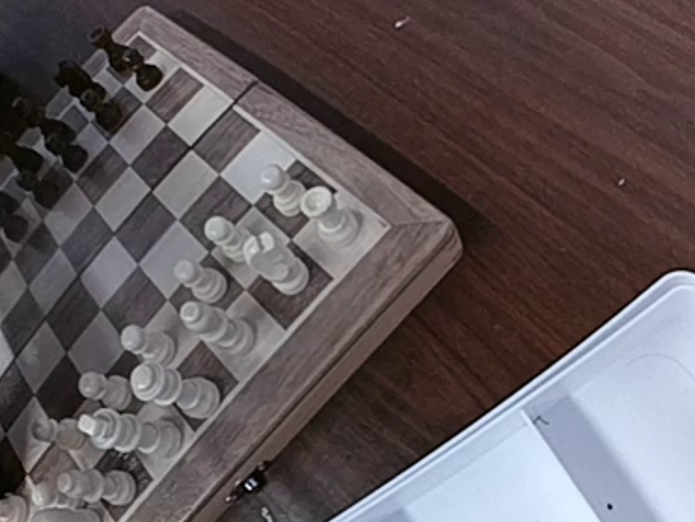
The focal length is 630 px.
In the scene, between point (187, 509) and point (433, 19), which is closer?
point (187, 509)

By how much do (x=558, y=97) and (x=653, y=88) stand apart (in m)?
0.05

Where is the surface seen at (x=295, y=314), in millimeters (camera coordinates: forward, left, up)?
(273, 23, -23)

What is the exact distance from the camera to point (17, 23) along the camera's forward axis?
512mm

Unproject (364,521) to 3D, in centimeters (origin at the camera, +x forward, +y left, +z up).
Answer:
(24.3, -0.6, -10.5)

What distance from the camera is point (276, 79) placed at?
0.36 m

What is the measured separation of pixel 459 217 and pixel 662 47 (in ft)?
0.48

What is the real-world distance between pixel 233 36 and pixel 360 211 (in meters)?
0.18

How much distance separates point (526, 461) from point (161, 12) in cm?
38.9

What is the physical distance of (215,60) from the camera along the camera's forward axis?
35.1cm

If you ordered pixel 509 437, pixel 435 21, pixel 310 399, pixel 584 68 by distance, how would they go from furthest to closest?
pixel 435 21
pixel 584 68
pixel 310 399
pixel 509 437

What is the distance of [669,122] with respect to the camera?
0.905 ft

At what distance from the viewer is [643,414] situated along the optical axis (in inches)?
9.03

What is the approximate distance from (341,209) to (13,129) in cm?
31.7

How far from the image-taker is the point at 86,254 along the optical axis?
0.33 meters

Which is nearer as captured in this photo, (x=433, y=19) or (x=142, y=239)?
(x=142, y=239)

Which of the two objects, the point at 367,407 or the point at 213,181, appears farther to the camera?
the point at 213,181

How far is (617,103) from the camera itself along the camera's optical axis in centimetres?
28.8

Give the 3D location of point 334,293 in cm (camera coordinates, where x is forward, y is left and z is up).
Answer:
(27.1, 0.6, -1.4)

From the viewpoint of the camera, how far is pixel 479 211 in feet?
0.95

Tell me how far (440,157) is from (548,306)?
0.304 ft

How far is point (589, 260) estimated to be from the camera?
0.868 ft

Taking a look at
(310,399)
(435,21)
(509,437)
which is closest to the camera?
(509,437)
